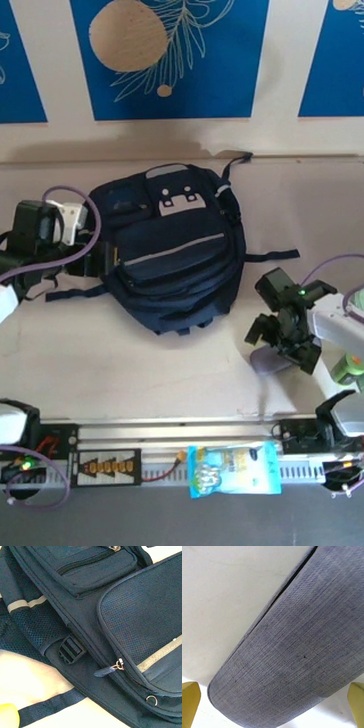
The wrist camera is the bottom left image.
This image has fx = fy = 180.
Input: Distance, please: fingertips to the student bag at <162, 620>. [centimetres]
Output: About 15.8 cm
